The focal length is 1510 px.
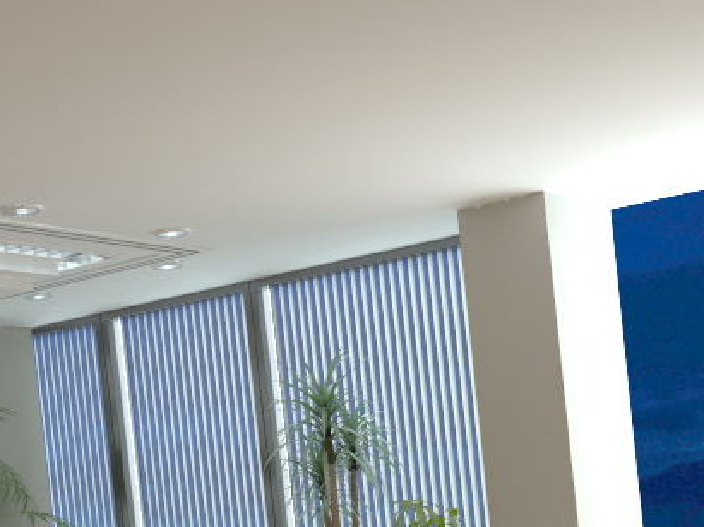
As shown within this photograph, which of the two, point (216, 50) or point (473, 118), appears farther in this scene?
point (473, 118)

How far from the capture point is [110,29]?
18.7 feet

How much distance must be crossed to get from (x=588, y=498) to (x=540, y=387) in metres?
0.77

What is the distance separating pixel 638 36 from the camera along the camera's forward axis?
664cm

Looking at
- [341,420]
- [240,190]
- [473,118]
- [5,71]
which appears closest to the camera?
[5,71]

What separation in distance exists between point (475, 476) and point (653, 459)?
25101 mm

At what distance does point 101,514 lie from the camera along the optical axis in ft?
41.4

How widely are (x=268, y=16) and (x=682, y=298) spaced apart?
30.7m

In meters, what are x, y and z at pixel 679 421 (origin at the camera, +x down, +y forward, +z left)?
(3.63, 34.99, -7.49)

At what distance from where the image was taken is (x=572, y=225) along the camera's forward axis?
32.8 ft

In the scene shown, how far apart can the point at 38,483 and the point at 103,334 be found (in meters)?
1.39

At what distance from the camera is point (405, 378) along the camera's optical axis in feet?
36.8

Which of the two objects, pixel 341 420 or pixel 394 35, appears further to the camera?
pixel 341 420

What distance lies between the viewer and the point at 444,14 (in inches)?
237

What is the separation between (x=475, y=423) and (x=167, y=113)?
471 cm

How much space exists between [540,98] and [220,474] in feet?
17.9

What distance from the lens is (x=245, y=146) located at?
763cm

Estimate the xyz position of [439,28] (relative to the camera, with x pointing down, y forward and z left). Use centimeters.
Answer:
(-89, 618, -33)

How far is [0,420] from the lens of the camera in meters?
11.6

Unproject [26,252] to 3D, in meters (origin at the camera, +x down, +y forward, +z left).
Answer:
(-0.07, 9.69, 2.07)

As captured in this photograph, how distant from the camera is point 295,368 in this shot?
11.7 metres

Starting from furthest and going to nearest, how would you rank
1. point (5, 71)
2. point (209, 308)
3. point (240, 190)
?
point (209, 308), point (240, 190), point (5, 71)

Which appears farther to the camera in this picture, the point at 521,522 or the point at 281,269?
the point at 281,269
